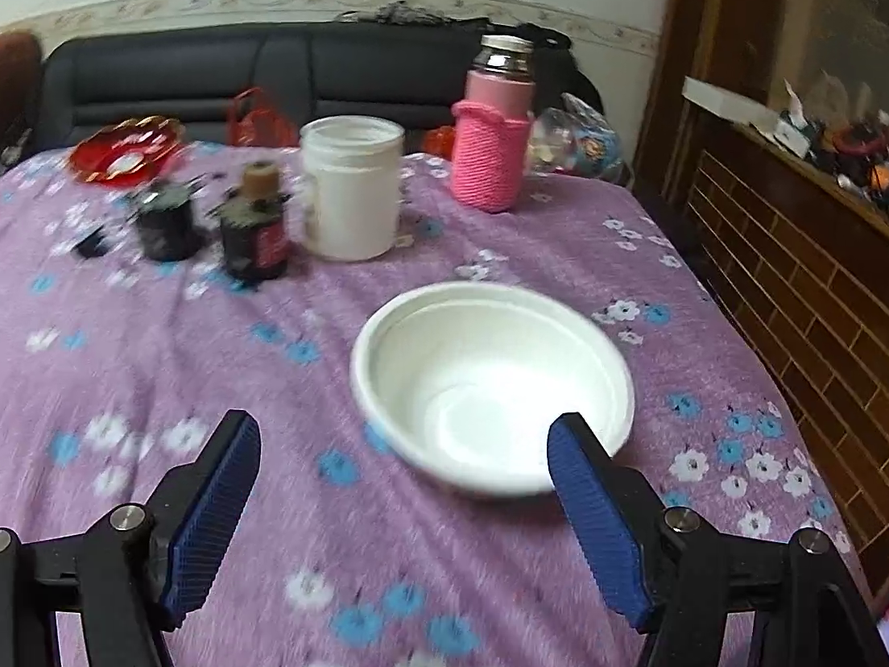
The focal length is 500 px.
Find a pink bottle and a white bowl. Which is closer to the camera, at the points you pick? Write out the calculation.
Pink bottle: at (492, 117), depth ~ 46.5 cm
White bowl: at (465, 375), depth ~ 30.6 cm
Comparison: 30.6 < 46.5
Answer: white bowl
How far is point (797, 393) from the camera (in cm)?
70.6
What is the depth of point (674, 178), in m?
1.292
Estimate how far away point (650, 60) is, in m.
1.532
